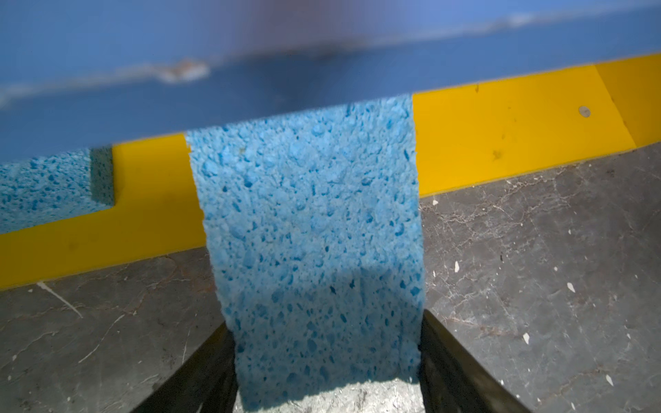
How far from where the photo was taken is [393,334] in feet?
0.251

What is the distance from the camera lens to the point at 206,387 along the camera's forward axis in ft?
0.217

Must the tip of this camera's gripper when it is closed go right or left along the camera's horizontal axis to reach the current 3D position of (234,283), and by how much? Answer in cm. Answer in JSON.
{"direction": "left", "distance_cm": 3.0}

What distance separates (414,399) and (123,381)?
176 mm

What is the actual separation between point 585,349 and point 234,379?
224 millimetres

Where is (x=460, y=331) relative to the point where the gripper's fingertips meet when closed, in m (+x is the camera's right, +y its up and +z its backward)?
(0.087, -0.034, -0.060)

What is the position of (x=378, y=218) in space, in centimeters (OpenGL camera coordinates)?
(1.6, -0.6, -7.6)

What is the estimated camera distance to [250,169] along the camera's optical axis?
0.069m

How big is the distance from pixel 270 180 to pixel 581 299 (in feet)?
0.758

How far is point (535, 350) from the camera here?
0.508 ft

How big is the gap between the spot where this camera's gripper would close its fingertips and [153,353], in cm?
12.3

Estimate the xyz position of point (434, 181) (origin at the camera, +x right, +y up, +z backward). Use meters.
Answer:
(0.076, 0.011, -0.168)

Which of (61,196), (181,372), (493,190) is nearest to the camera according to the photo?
(181,372)

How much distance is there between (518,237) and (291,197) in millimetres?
185

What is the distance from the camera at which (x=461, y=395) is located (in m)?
0.064

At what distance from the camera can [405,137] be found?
7.5 centimetres

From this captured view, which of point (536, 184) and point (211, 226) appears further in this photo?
point (536, 184)

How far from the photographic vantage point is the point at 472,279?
163 millimetres

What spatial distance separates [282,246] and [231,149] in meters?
0.031

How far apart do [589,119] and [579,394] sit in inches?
7.47

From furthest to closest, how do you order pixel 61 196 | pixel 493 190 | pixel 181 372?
1. pixel 493 190
2. pixel 61 196
3. pixel 181 372

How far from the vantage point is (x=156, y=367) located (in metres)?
0.139

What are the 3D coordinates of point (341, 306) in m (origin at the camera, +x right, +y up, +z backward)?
(0.004, -0.033, -0.074)

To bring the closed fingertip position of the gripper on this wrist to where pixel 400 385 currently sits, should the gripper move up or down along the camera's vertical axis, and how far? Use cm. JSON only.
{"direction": "down", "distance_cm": 6.0}

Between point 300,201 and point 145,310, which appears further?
point 145,310

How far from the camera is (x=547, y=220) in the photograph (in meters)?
0.177

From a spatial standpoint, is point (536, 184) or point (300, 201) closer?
point (300, 201)
